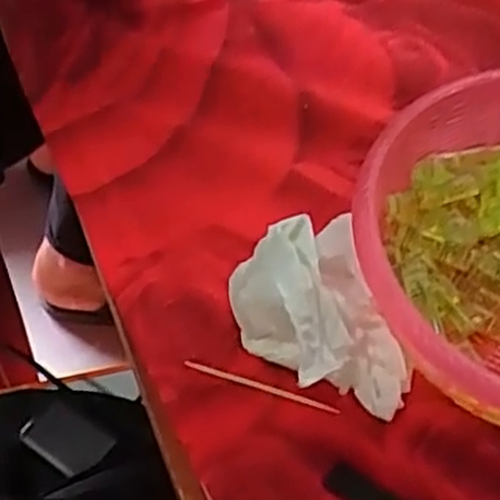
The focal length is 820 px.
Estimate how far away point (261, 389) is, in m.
0.320
